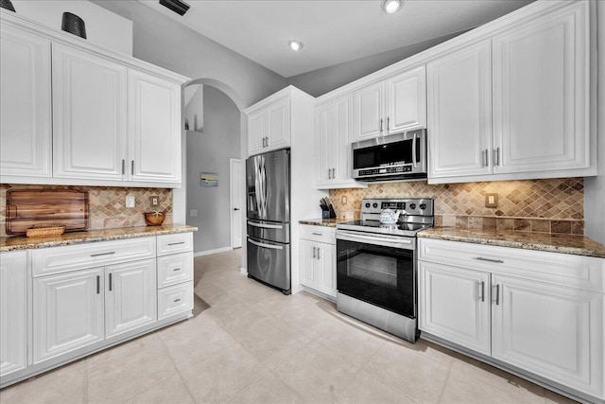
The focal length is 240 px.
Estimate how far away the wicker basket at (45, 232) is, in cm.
195.0
